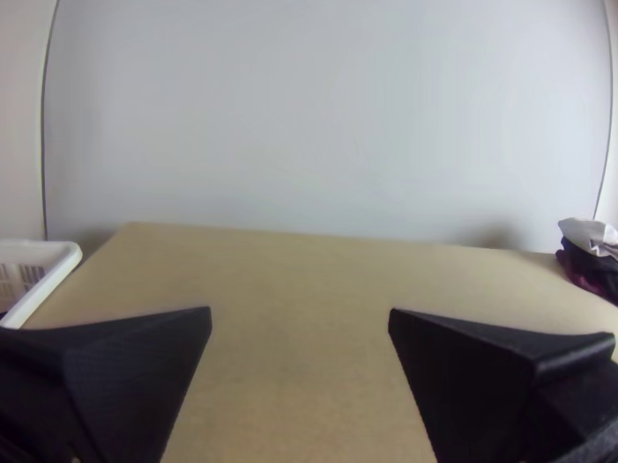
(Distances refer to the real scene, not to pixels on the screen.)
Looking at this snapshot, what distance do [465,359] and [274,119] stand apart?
613 millimetres

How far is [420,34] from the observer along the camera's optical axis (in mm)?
558

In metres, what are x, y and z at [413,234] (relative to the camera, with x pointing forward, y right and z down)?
(0.744, 0.267, 0.007)

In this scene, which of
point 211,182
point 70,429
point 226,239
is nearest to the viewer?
point 70,429

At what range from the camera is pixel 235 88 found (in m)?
0.57

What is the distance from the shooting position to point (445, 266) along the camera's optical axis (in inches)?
19.50

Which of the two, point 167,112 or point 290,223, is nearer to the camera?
point 167,112

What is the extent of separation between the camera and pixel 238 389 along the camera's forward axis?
0.704ft

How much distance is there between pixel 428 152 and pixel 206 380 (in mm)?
660

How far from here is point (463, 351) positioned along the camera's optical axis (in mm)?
64

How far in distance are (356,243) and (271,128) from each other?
297 mm

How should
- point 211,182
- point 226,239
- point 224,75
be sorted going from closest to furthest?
point 226,239, point 224,75, point 211,182

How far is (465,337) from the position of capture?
0.209ft

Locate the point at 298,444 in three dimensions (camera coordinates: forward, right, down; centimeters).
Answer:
(17.5, -0.6, 14.9)

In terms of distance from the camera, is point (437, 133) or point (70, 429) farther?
point (437, 133)

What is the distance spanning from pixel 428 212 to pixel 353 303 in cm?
46.2

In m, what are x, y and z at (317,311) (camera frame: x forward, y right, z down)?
(0.335, 0.010, 0.090)

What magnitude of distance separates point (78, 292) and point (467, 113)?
84.1 centimetres

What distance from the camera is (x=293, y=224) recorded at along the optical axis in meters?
0.70

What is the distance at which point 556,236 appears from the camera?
0.82 meters

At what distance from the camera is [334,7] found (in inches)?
20.57

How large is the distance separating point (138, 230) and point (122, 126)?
0.28m

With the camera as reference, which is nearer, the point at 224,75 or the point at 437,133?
the point at 224,75
